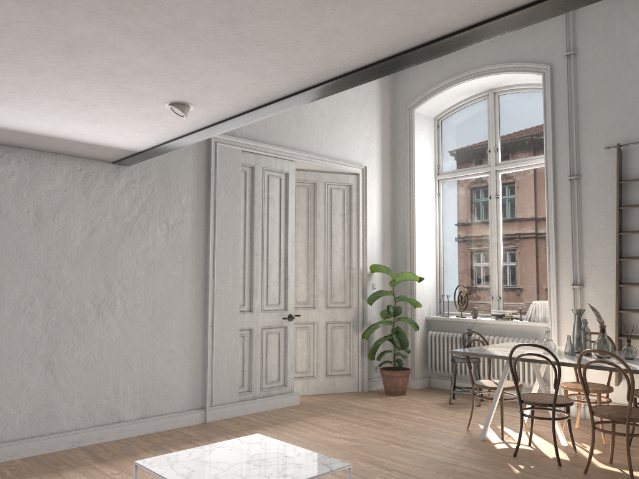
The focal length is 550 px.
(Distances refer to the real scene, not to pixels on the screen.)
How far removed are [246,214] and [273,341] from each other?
145 cm

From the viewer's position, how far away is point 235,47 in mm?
2547

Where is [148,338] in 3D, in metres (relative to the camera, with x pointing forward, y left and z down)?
(5.15, 1.59, 0.88)

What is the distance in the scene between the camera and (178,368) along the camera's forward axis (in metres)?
5.34

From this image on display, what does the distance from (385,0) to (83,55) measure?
1478mm

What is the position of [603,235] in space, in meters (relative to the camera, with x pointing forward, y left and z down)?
(5.68, -2.91, -0.09)

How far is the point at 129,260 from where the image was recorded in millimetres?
5056

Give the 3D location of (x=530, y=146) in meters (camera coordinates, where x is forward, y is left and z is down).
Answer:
(6.84, -2.61, -1.20)

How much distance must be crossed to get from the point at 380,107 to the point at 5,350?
5393 millimetres

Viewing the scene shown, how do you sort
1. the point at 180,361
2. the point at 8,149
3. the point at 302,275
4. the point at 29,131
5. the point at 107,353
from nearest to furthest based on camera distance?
the point at 29,131, the point at 8,149, the point at 107,353, the point at 180,361, the point at 302,275

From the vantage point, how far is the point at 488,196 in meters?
7.15

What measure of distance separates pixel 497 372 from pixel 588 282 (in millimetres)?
1551

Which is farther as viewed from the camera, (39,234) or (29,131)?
(39,234)

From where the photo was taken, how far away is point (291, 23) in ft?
7.60

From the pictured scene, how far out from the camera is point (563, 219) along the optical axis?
5.99 meters

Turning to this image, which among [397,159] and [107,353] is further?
[397,159]

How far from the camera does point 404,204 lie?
24.9ft

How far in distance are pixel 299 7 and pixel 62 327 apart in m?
3.59

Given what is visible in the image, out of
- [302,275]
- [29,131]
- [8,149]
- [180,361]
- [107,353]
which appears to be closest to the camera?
[29,131]

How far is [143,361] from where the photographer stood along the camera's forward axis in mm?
5097

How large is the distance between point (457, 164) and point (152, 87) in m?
5.33

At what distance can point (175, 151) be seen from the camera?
17.8ft

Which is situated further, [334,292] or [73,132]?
[334,292]
